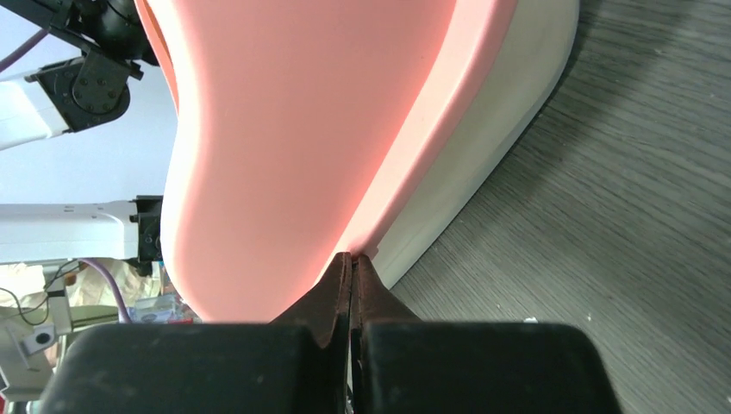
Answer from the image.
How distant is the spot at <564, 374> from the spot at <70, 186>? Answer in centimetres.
86.3 cm
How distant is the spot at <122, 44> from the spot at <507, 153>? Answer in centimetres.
38.0 cm
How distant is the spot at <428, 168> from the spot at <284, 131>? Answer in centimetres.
4.2 cm
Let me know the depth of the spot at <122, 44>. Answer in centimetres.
36.2 cm
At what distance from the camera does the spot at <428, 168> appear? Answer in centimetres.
10.8 cm
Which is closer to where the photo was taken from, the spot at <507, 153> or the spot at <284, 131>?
the spot at <284, 131>
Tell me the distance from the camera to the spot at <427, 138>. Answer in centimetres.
10.1 cm
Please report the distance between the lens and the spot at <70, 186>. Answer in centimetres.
68.6 cm
